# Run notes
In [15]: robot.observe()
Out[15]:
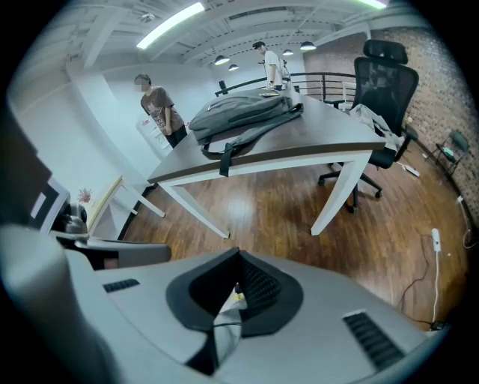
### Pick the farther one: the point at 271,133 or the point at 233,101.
point at 233,101

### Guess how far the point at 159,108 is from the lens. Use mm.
1047

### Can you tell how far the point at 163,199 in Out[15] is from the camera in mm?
1583

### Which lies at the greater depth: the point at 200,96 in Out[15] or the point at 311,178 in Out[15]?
point at 200,96 in Out[15]

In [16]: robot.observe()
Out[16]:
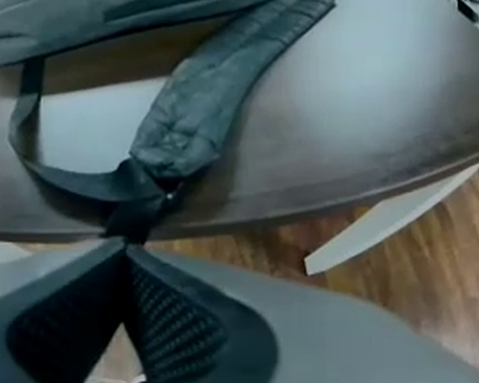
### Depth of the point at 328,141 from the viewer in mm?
198

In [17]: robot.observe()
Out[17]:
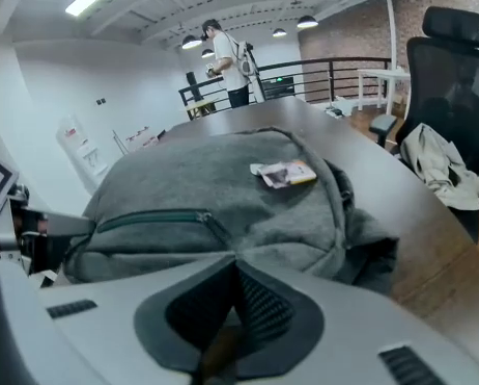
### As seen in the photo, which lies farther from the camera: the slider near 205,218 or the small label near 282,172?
small label

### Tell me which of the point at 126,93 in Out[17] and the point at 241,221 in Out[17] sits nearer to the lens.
point at 241,221 in Out[17]

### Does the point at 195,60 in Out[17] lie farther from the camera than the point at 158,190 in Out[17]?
yes

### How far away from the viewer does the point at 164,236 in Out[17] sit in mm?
135

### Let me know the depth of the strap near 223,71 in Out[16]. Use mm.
208

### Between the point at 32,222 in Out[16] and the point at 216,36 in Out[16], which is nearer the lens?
point at 32,222 in Out[16]

